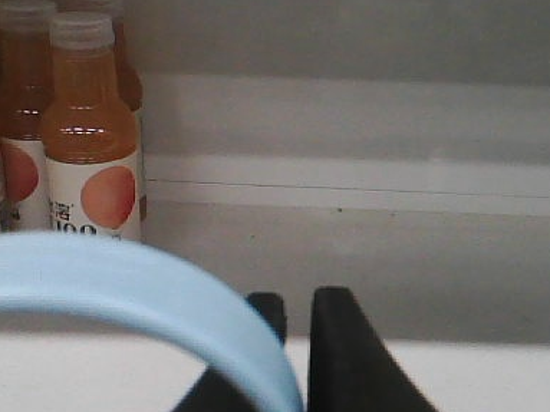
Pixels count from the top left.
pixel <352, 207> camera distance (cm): 67.0
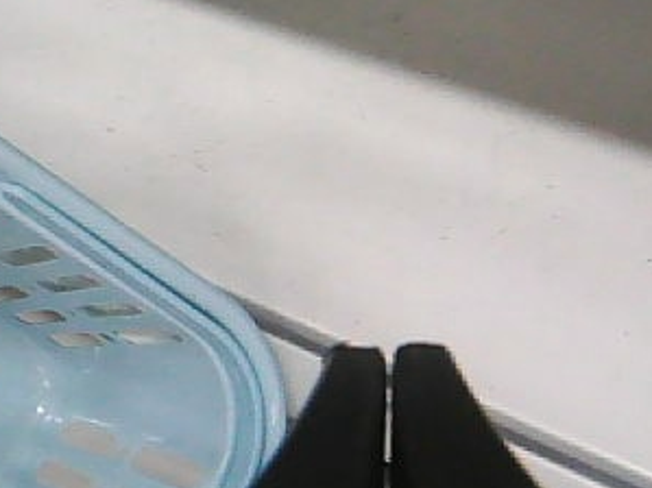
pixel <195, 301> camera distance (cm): 30.3
